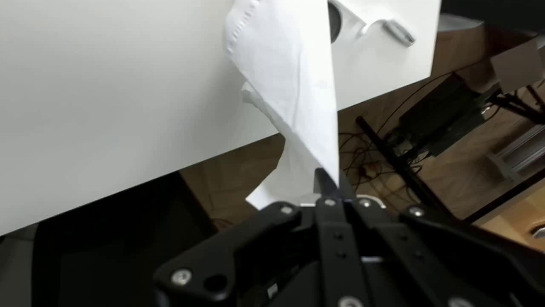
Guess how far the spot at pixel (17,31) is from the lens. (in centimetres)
Its depth is about 40.3 centimetres.
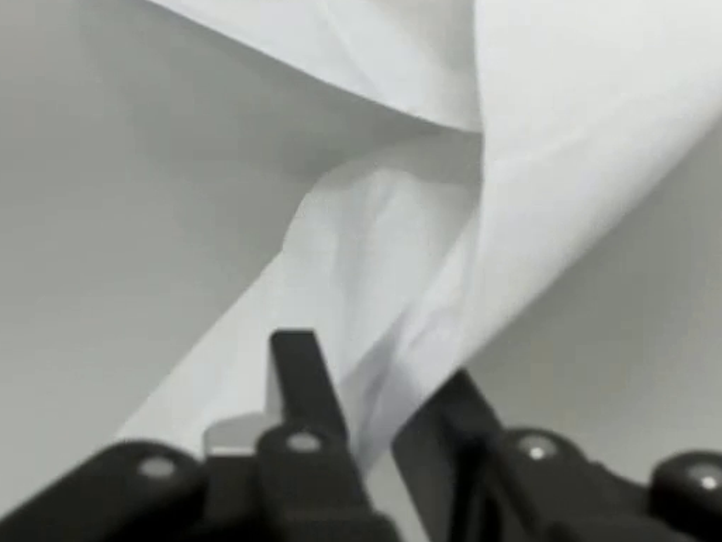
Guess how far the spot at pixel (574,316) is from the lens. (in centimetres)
Its depth is about 41.6 centimetres.
